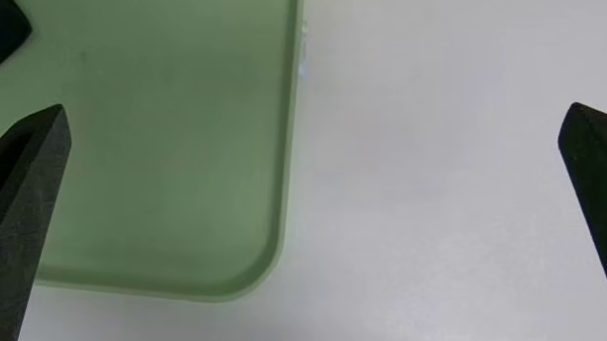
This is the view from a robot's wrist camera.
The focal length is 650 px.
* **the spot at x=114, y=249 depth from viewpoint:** 13 in.
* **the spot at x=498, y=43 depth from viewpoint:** 13 in.
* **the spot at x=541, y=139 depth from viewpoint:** 13 in.
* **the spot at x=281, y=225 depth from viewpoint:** 13 in.
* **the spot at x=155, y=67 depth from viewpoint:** 13 in.
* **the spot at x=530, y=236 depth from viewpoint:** 13 in.
